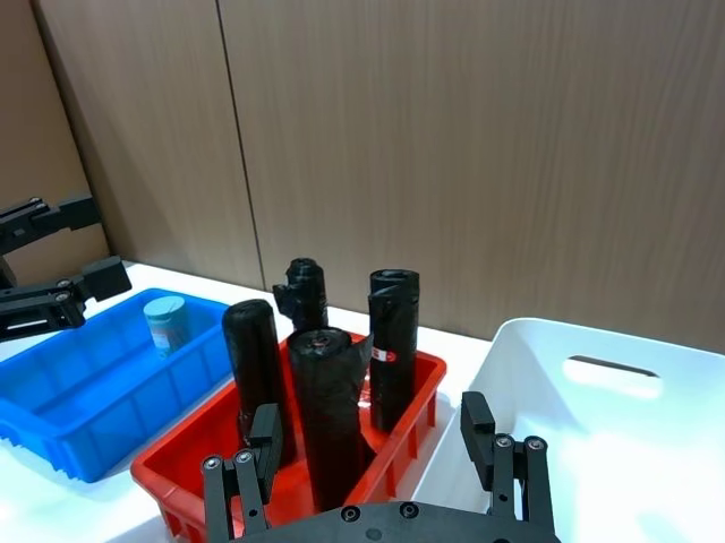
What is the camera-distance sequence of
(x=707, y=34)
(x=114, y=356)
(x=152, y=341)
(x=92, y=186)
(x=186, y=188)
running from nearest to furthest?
1. (x=707, y=34)
2. (x=114, y=356)
3. (x=152, y=341)
4. (x=186, y=188)
5. (x=92, y=186)

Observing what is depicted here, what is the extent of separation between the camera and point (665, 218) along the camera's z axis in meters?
0.442

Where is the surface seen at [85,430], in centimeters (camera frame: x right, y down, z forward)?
(-24.6, 14.2, 39.5)

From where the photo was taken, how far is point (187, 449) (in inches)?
15.01

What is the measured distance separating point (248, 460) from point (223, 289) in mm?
676

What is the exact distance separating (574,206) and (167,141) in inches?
24.46

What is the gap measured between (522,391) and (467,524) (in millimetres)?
367

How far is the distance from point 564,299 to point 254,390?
0.370 m

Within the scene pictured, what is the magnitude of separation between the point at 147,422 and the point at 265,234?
1.117ft

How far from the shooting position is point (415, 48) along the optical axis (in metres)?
0.493

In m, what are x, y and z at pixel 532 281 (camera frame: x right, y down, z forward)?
(0.208, 0.011, 0.535)

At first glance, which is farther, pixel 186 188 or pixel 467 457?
pixel 186 188

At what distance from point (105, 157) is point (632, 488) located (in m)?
0.919

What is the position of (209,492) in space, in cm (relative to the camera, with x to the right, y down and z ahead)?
(-4.3, 6.3, 12.7)

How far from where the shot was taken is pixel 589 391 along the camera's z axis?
415 millimetres

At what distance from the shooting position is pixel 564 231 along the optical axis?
1.622 ft

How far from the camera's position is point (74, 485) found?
412 mm

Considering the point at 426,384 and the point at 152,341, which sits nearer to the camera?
the point at 426,384

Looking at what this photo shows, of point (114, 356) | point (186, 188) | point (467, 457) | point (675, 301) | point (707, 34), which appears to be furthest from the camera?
point (186, 188)

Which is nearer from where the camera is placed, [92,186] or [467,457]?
[467,457]

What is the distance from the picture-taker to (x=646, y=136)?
1.388ft

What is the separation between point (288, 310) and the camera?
460 millimetres

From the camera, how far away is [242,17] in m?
0.579
